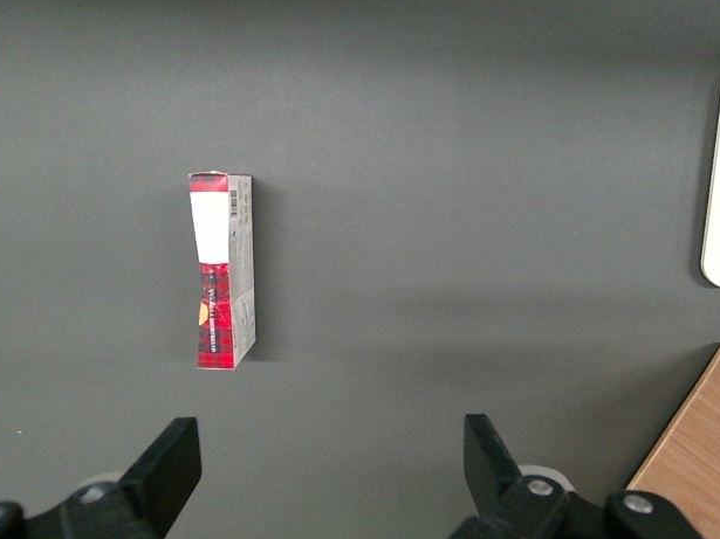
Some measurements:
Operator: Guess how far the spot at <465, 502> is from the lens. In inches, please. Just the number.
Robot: 24.5
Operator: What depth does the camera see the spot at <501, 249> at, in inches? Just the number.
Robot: 21.7
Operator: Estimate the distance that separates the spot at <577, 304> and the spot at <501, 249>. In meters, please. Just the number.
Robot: 0.121
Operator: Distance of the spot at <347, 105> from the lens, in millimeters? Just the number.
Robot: 521
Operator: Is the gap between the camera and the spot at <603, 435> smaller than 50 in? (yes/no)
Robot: Yes
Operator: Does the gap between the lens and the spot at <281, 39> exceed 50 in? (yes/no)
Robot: No
